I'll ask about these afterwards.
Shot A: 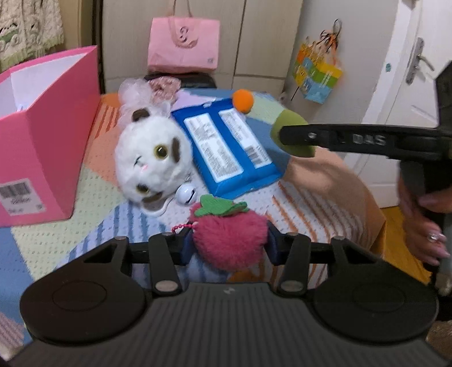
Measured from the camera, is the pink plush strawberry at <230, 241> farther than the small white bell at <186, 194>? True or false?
False

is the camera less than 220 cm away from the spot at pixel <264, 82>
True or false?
True

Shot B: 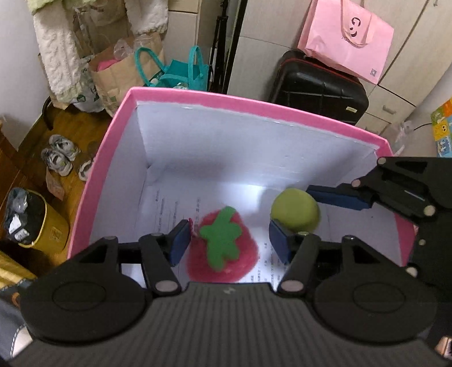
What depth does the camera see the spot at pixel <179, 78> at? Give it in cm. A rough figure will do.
71 cm

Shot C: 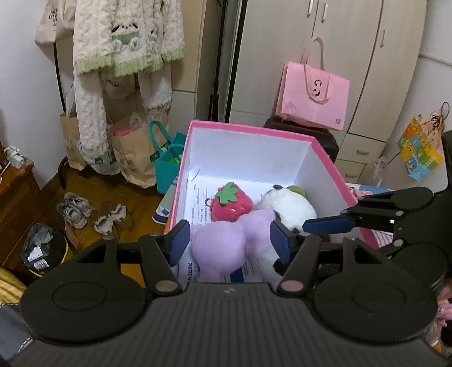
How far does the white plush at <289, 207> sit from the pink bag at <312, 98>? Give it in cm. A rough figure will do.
76 cm

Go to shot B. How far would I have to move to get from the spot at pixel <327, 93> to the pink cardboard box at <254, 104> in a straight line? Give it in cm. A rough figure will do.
64 cm

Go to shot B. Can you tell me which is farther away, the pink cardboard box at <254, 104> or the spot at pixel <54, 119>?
The spot at pixel <54, 119>

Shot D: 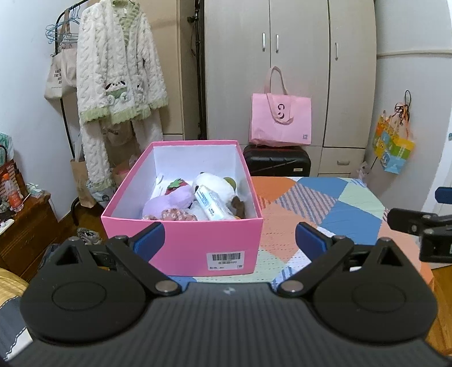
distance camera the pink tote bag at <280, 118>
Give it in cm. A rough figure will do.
102 cm

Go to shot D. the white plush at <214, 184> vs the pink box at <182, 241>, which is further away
The white plush

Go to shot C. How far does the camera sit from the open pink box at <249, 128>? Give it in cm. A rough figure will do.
31 cm

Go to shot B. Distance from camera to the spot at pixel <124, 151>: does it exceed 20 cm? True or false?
False

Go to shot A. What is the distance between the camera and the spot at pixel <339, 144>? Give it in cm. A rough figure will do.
12 cm

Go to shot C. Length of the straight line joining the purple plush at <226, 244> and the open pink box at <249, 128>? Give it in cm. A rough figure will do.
18 cm

